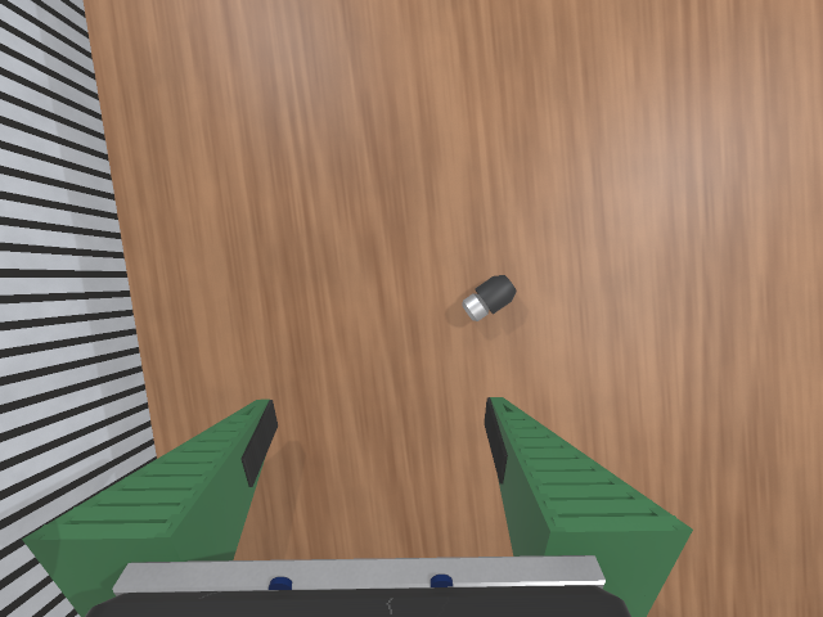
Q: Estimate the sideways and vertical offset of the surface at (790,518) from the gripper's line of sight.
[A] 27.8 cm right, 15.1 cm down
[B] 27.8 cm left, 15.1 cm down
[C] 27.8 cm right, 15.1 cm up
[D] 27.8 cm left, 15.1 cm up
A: A
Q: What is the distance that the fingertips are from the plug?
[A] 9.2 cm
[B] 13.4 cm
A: B
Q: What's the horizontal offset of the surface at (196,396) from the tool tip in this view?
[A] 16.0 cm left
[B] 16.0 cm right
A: A
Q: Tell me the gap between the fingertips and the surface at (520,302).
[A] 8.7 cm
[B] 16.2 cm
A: B
